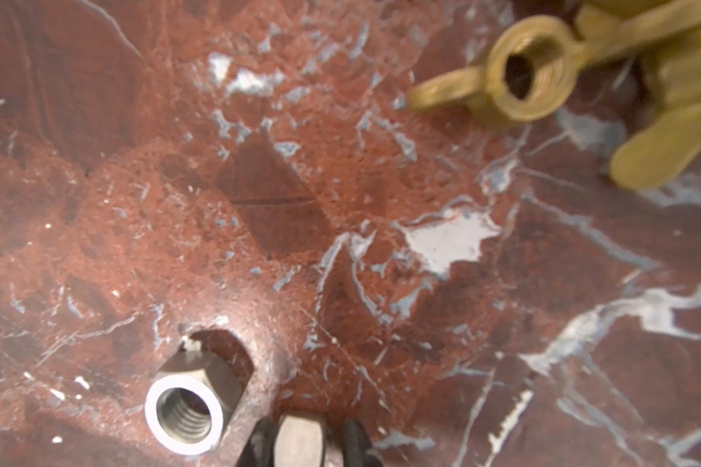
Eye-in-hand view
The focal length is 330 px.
How wide is the large grey hex nut @ <182, 428>, so I know how far to open the claw? Measure in cm. Answer: ~2.3 centimeters.
